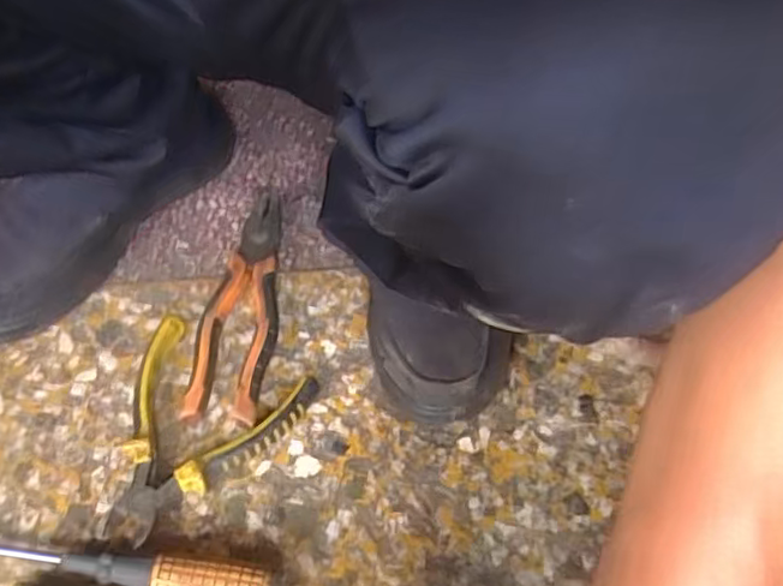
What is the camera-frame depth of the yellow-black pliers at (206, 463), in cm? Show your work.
Edge pixels: (102, 537), (316, 379)
Real size parallel to the image plane ~ 17.2 cm
Size in the image = sqrt((316 - 102)**2 + (537 - 379)**2) = 266 px
Focal length ~ 750 px
Distance from the camera = focal length * real size / size in the image = 750 * 17.2 / 266 = 48.5 cm
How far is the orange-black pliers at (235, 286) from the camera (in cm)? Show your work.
Edge pixels: (278, 195), (233, 418)
Real size parallel to the image plane ~ 16.4 cm
Size in the image = sqrt((278 - 233)**2 + (418 - 195)**2) = 227 px
Distance from the camera = focal length * real size / size in the image = 750 * 16.4 / 227 = 54.2 cm
